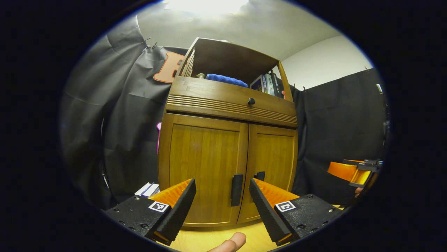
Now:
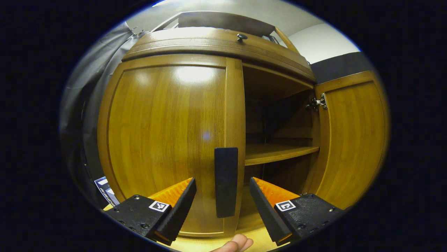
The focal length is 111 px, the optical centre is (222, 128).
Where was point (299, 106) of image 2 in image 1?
hidden
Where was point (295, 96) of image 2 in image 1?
hidden
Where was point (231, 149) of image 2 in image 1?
[240, 176]
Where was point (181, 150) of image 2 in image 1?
[216, 176]
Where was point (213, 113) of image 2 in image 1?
[232, 159]
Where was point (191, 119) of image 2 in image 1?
[221, 162]
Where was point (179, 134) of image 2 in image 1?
[215, 169]
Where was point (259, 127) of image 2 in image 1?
hidden
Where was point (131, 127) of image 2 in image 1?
[188, 165]
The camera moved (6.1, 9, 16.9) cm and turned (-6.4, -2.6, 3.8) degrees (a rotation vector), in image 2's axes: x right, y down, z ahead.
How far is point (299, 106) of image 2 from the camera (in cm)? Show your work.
Same point in image 1: hidden, so can't triangulate
Depth by eye ≈ 32.3 cm
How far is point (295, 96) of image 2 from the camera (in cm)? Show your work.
Same point in image 1: hidden, so can't triangulate
Depth by eye ≈ 33.3 cm
